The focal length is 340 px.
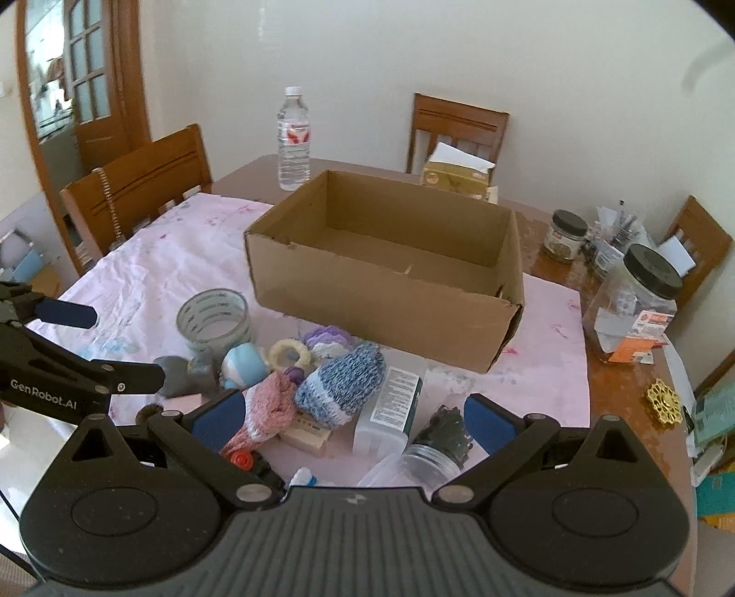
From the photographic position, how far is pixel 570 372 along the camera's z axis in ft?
1.178

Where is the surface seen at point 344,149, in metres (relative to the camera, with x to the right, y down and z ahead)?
(-0.051, -0.760, 1.447)

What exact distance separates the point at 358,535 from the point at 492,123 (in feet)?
4.649

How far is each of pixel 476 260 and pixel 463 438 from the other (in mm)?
319

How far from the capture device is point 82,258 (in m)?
1.447

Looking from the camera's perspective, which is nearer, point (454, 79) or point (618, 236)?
point (618, 236)

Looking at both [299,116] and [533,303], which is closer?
[533,303]

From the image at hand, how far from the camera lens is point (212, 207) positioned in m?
0.599

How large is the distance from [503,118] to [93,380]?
1.414 meters

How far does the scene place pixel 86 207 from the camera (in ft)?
1.561

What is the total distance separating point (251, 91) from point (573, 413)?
1.790m

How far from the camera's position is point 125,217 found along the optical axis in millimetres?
583

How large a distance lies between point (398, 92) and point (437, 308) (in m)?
1.273

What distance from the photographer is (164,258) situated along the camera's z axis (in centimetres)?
48.1

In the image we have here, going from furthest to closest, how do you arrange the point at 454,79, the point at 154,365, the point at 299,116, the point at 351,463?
the point at 454,79, the point at 299,116, the point at 351,463, the point at 154,365

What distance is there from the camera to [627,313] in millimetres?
329

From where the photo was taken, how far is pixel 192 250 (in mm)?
494

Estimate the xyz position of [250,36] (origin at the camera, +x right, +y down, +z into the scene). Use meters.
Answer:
(-0.504, -1.337, 1.171)

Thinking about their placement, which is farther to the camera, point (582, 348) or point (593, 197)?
point (593, 197)

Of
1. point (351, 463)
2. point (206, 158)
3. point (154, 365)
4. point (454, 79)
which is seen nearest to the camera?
point (154, 365)

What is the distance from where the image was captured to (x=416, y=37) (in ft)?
3.298

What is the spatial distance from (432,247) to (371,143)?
1089 mm

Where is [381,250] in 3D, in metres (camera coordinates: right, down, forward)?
(0.039, -0.100, 0.521)
